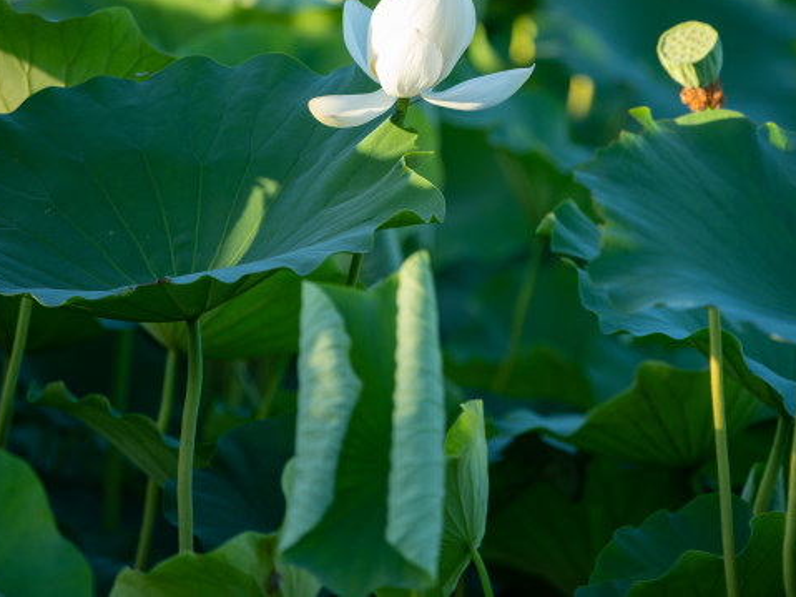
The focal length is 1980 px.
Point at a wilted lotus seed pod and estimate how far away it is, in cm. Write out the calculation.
Location: (693, 64)
Endpoints: (680, 24), (708, 108)
Size in pixels = √((708 - 680)² + (108 - 24)²) = 89 px
Actual size ≈ 7.6 cm
Distance = focal length × actual size / size in pixels = 1980 × 7.6 / 89 = 169.1 cm
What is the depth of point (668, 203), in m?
1.623
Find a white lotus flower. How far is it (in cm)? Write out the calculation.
Location: (414, 52)
Endpoints: (311, 100), (476, 29)
Size in pixels = √((476 - 311)² + (100 - 29)²) = 180 px
Actual size ≈ 15.0 cm
Distance = focal length × actual size / size in pixels = 1980 × 15.0 / 180 = 165.0 cm
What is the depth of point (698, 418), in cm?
185.7
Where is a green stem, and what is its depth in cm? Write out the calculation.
Location: (188, 438)
Endpoints: (181, 552), (196, 318)
Size in pixels = √((196 - 181)² + (552 - 318)²) = 234 px
Actual size ≈ 19.4 cm
Distance = focal length × actual size / size in pixels = 1980 × 19.4 / 234 = 164.2 cm
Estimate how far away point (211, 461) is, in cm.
177.1
